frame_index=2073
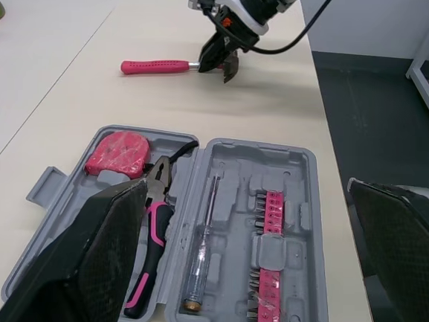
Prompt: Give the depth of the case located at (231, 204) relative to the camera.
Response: 277mm

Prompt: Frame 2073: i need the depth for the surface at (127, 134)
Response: 332mm

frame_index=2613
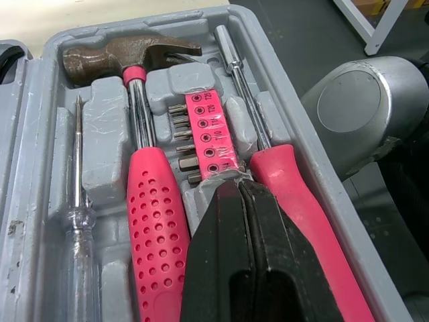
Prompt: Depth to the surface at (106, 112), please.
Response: 112mm

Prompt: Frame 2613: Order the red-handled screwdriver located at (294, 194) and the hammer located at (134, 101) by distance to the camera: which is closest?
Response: the red-handled screwdriver

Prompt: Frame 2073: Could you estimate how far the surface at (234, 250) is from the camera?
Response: 257mm

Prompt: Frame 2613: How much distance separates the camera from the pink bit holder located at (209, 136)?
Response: 105mm

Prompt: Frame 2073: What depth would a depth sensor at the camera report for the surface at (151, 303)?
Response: 219mm

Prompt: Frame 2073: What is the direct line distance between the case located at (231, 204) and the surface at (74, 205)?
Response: 151mm

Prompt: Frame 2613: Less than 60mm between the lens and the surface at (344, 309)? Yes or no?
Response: no

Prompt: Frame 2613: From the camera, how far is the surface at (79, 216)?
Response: 97mm

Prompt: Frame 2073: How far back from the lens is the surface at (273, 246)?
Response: 248mm

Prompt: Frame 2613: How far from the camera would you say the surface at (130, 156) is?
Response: 110mm

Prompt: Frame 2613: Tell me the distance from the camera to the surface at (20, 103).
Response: 109mm

